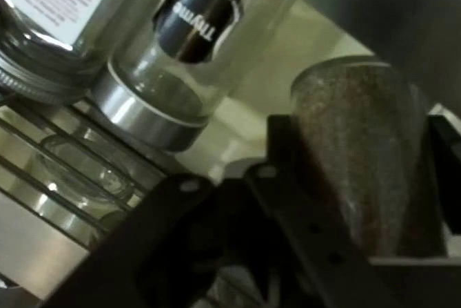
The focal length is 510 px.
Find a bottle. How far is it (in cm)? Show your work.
Location: (179, 61)
Opposite edges: (132, 5), (237, 82)
Size in the image = sqrt((237 - 132)^2 + (82 - 5)^2) = 130 px
Actual size ≈ 4.5 cm
Depth = focal length * actual size / size in the image = 510 * 4.5 / 130 = 17.7 cm
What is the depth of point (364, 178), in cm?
13.4
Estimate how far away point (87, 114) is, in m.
0.236
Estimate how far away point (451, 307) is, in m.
0.085
